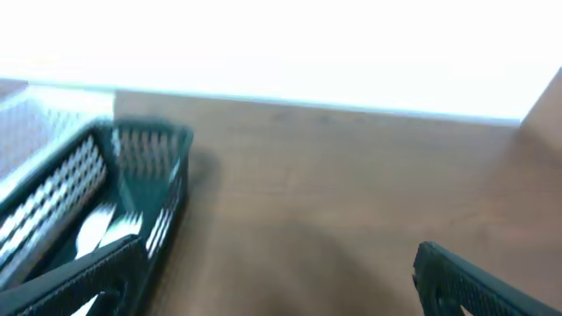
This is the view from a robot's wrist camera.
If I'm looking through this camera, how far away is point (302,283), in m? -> The camera is 0.286 m from point (302,283).
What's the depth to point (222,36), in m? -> It's about 0.537 m away.
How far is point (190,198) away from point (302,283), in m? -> It's about 0.174 m.
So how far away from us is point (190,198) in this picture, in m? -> The depth is 0.365 m.
